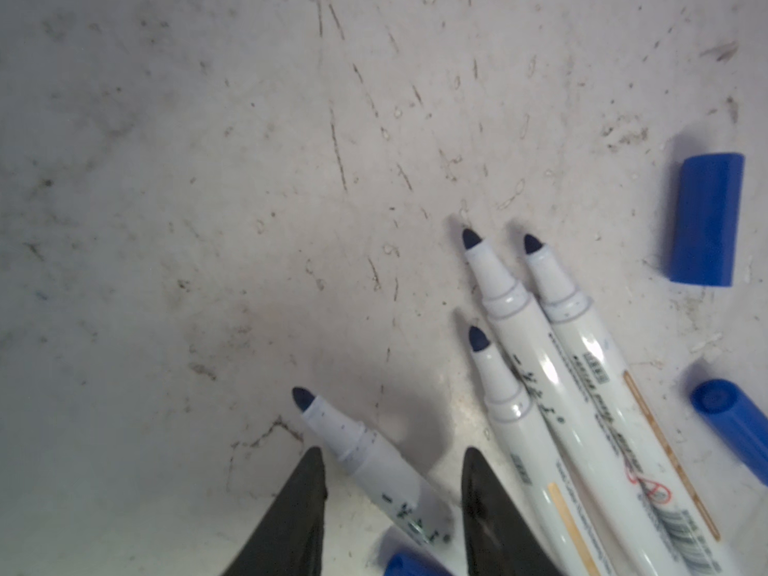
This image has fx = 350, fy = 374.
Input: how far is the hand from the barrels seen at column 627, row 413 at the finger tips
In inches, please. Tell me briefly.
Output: About 2.6 inches from the barrels seen at column 627, row 413.
